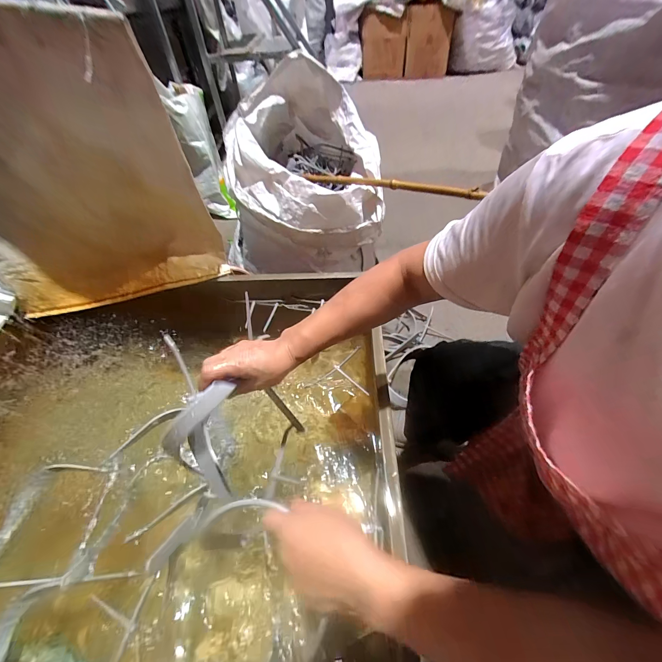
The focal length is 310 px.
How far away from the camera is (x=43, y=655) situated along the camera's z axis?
453 mm

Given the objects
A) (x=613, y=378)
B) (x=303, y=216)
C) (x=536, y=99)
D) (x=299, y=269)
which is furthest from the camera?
(x=536, y=99)

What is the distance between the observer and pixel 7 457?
561mm

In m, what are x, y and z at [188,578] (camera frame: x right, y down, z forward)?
(-0.202, 0.352, 0.436)

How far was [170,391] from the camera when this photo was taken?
2.112 ft

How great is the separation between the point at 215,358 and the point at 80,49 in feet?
1.65

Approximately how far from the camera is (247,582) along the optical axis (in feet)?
1.43

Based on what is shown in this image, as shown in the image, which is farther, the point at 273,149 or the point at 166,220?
the point at 273,149

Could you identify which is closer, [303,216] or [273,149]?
[303,216]

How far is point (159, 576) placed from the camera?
0.43 metres

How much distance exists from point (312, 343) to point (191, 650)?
16.64 inches

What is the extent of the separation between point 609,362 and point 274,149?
1.11m

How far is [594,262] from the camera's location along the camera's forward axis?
190 mm

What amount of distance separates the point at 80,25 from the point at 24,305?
24.79 inches

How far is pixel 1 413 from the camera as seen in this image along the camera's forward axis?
61.5cm

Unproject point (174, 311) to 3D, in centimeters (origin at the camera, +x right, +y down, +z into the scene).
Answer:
(-40.2, -4.9, 78.8)

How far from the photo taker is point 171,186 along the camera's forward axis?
66.8 centimetres

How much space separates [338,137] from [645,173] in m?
1.04

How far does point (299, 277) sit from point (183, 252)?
0.34m

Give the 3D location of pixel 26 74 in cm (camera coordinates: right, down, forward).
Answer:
(-48.4, -40.7, 48.8)

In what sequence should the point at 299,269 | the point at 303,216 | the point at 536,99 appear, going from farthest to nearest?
the point at 536,99, the point at 299,269, the point at 303,216

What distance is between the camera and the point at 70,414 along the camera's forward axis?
0.61m
